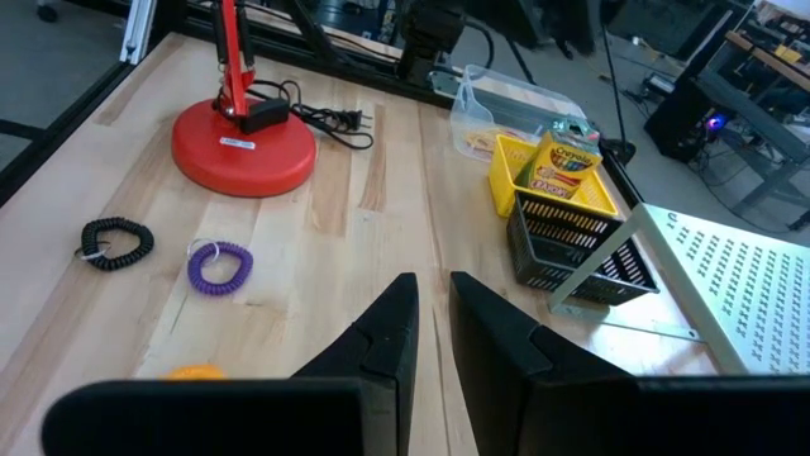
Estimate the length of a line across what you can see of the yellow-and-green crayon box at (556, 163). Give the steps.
Real size ≈ 7.2 cm
Opposite edges: (535, 151), (582, 180)
Apparent size = √((582 − 535)² + (180 − 151)²) = 55 px
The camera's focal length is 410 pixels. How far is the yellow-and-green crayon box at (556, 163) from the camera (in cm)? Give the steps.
Depth = focal length × real size ÷ apparent size = 410 × 7.2 ÷ 55 = 53.7 cm
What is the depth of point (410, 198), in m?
0.494
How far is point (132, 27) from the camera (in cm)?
49.8
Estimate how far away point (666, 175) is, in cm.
282.4
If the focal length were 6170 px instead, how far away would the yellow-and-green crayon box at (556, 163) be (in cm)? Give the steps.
Depth = focal length × real size ÷ apparent size = 6170 × 7.2 ÷ 55 = 807.7 cm
